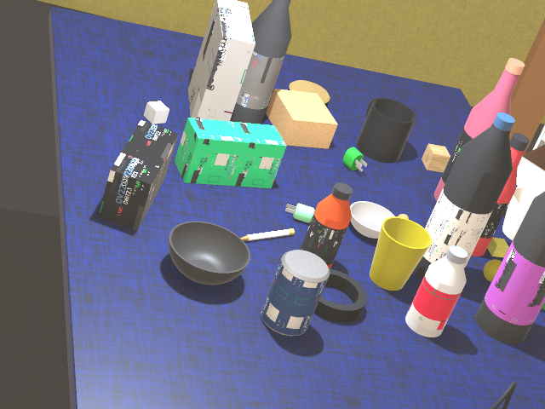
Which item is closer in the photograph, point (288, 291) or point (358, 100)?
point (288, 291)

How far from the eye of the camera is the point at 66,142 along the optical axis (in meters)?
2.089

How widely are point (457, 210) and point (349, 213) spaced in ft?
0.587

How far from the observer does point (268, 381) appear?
1.736 m

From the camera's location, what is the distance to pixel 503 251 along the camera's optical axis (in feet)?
7.240

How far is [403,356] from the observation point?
1.880 metres

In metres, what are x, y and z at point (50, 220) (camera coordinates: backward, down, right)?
(-3.379, 0.043, -0.603)

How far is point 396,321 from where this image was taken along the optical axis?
195.0 centimetres

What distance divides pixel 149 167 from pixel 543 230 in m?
0.611

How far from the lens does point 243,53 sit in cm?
215.9

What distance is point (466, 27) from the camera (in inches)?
183.16

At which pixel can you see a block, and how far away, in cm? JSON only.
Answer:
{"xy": [435, 158], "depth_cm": 239.2}

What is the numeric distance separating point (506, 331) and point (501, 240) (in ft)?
0.891

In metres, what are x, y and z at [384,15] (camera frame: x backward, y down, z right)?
(-4.598, -0.698, 0.414)

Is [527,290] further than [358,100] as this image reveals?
No

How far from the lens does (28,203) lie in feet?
11.197

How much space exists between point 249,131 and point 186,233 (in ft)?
0.925

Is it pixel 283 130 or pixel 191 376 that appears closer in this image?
pixel 191 376
